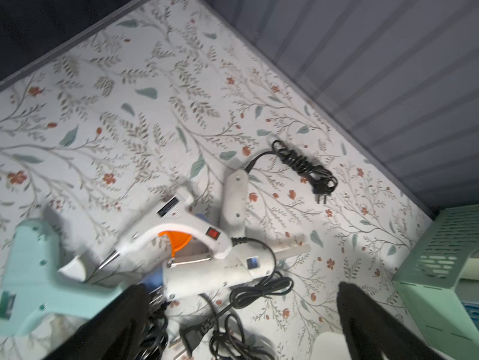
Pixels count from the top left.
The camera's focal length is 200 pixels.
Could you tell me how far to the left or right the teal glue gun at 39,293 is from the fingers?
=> From here, 7.8 inches left.
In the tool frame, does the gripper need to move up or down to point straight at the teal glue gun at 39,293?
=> It's down in the gripper's frame.
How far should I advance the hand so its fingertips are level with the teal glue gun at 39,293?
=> Still 2.7 inches.
